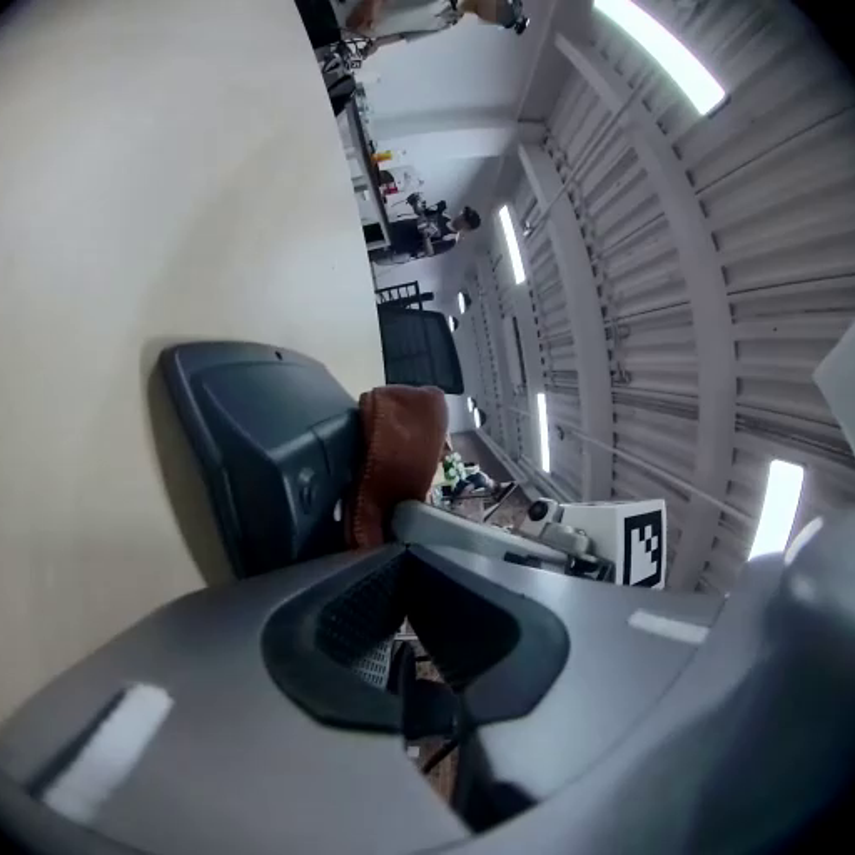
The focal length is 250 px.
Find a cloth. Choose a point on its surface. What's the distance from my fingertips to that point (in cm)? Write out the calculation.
Where the fingertips would meet: pixel (421, 538), depth ≈ 11.0 cm
Cloth: pixel (399, 455), depth ≈ 13.4 cm
Ahead = object depth - fingertip depth = 13.4 - 11.0 = 2.4 cm
Right of the fingertips ≈ -1.0 cm
Down from the fingertips ≈ -3.6 cm
Straight-line distance = √(ahead² + right² + down²) = √(2.4² + (-1.0)² + (-3.6)²) = 4.4 cm
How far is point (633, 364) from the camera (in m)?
2.056
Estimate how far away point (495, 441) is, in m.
4.714
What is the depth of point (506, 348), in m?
4.264
